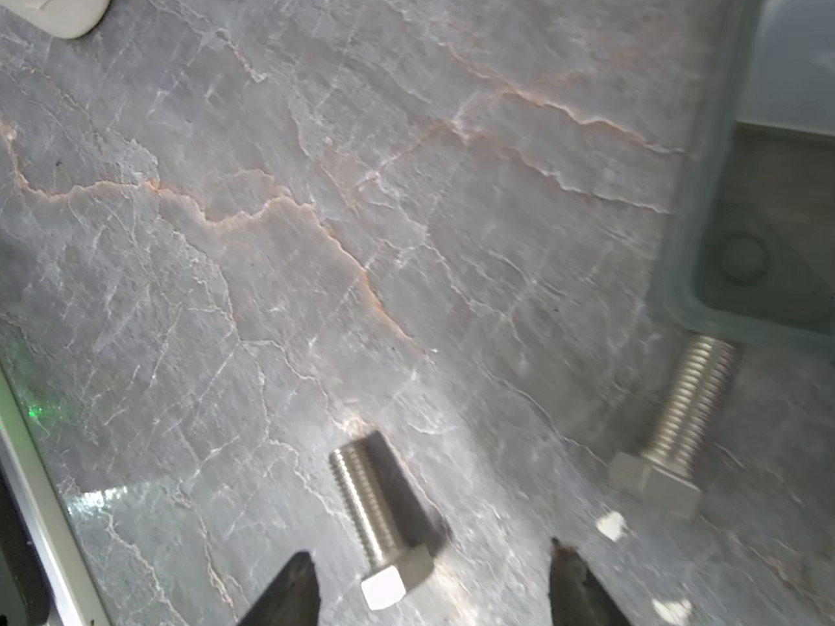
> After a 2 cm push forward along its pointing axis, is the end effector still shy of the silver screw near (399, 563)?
Yes
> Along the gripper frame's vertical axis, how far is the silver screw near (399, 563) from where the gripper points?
Down by 3.9 cm
